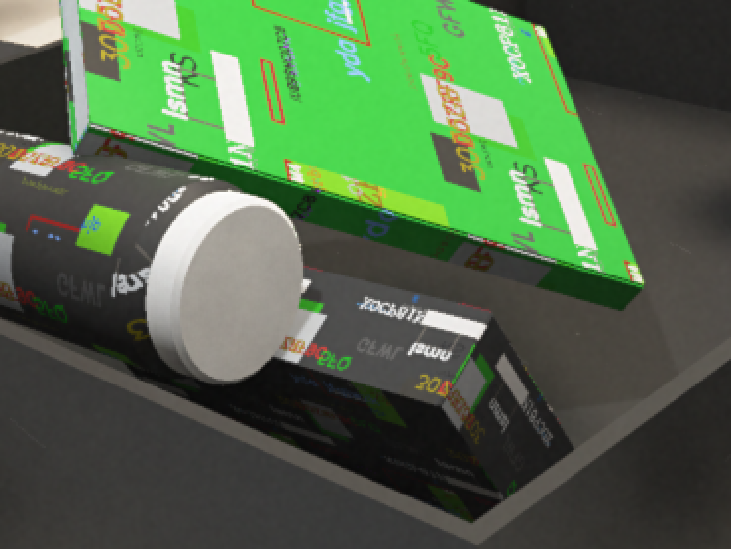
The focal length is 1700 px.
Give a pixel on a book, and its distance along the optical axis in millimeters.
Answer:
[327, 90], 654 millimeters

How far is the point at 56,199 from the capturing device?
552 mm

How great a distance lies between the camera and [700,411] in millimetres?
492

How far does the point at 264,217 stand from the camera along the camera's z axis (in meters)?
0.539

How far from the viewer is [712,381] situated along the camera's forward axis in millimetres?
493

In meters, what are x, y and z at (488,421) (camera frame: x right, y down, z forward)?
(0.039, 0.046, 0.546)

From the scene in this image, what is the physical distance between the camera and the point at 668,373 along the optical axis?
73.5 centimetres

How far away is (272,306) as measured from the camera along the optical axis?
1.807 feet

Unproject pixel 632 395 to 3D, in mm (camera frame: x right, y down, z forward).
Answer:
(110, 50, 718)

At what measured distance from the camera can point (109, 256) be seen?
1.737 ft

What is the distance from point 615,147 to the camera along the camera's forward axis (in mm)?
974

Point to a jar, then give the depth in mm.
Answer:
[107, 254], 530 mm
